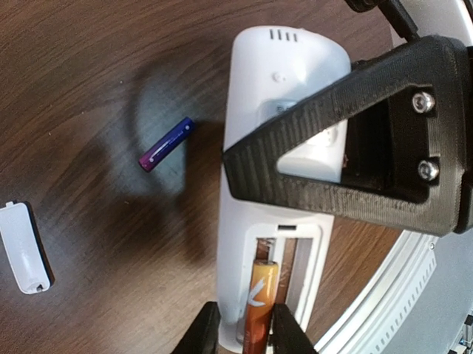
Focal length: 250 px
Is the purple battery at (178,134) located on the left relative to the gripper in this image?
yep
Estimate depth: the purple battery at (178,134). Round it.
15 centimetres
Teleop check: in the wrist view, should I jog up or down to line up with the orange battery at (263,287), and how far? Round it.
up by 2 centimetres
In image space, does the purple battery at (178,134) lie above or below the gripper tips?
above
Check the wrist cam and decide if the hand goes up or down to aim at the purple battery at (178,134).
up
